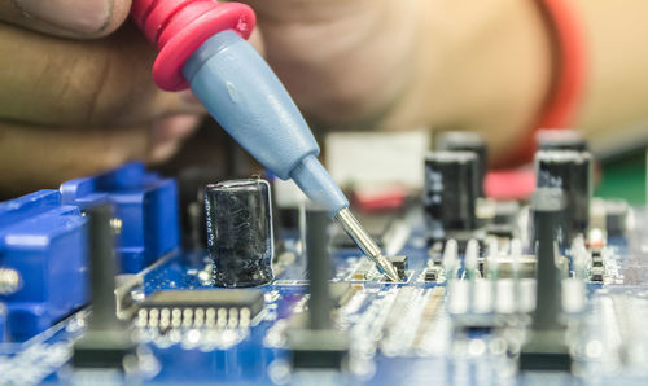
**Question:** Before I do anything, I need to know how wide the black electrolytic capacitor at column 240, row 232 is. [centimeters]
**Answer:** 0.7 centimeters

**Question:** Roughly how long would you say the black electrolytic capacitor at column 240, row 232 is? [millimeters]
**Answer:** 12 millimeters

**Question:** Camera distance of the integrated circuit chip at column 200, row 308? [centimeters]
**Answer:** 12.7 centimeters

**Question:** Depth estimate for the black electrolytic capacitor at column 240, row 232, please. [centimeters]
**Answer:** 13.9 centimeters

